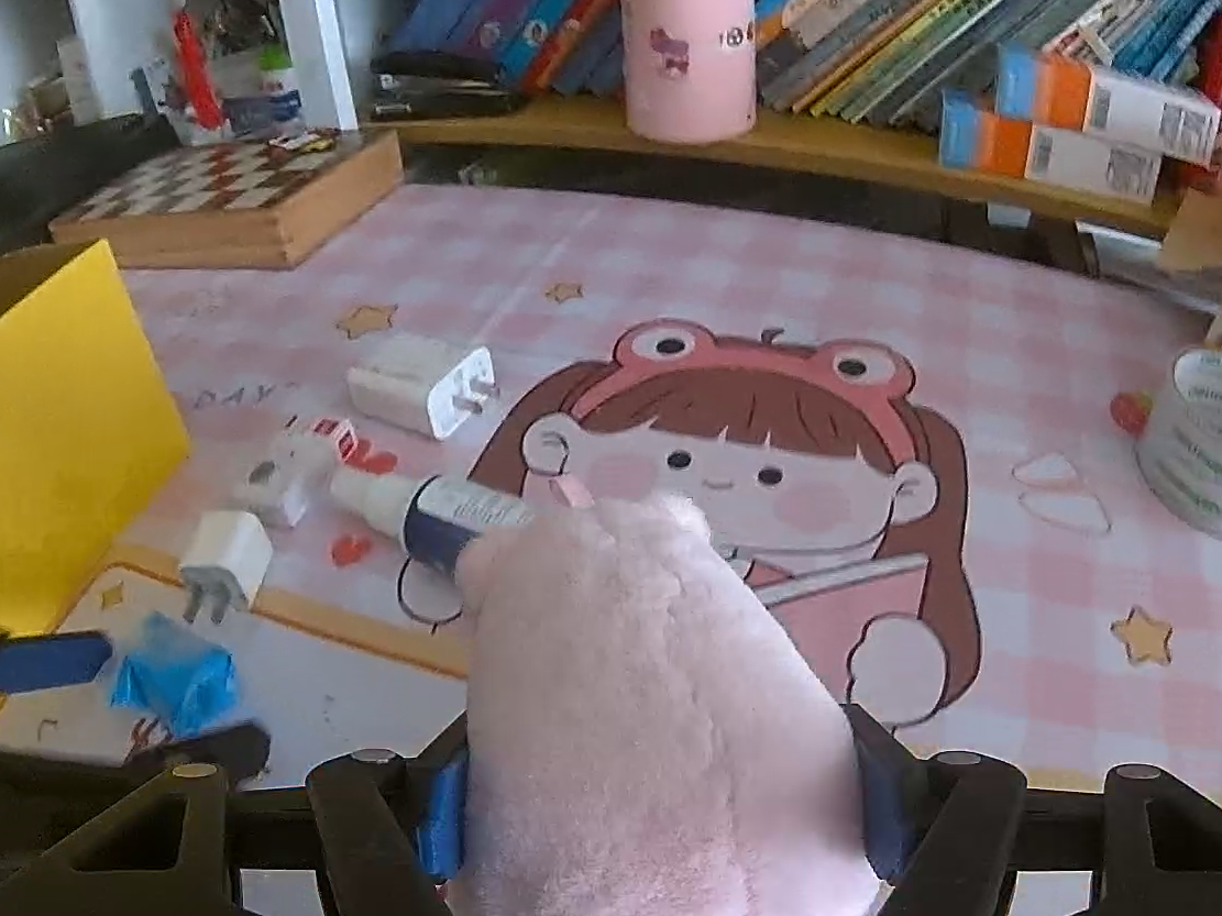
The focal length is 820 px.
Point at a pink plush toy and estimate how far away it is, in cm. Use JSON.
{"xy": [665, 768], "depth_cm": 10.6}
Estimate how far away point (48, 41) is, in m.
0.824
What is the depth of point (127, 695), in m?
0.233
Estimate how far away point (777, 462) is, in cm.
32.6
